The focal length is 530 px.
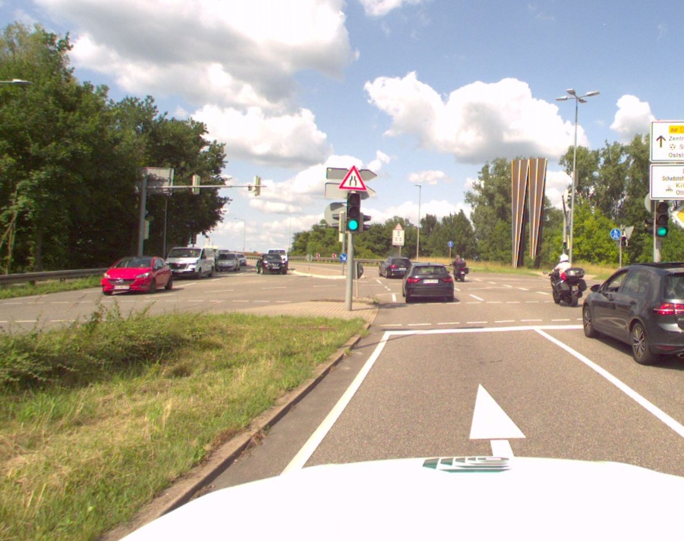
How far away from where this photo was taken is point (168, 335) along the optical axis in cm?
832

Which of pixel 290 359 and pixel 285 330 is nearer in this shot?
pixel 290 359

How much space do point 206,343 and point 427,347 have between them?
11.7 ft

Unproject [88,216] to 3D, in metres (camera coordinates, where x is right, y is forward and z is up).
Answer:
(-13.73, 33.96, 3.04)

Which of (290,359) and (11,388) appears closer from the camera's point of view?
(11,388)

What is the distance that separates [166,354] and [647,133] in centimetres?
1456

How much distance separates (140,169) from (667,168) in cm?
2913

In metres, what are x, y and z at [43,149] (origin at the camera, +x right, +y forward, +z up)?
(-12.83, 27.17, 5.42)

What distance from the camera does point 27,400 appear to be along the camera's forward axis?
5.47 m

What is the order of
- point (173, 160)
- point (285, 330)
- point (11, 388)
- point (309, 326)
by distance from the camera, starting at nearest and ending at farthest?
point (11, 388)
point (285, 330)
point (309, 326)
point (173, 160)

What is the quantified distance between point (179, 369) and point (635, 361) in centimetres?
616

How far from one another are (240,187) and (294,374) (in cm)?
2880

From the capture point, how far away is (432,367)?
7647 millimetres

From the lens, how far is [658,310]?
6464mm

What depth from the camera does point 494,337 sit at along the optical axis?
1022 cm

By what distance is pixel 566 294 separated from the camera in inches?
620

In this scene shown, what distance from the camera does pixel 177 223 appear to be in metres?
56.9

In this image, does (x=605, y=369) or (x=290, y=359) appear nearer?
(x=605, y=369)

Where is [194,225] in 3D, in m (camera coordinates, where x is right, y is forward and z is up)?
(-13.77, 57.21, 4.46)

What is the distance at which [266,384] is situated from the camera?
6398 millimetres

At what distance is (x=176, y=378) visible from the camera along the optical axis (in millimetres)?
6723

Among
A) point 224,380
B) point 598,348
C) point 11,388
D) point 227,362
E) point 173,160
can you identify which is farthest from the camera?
point 173,160

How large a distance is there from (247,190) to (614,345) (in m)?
28.6
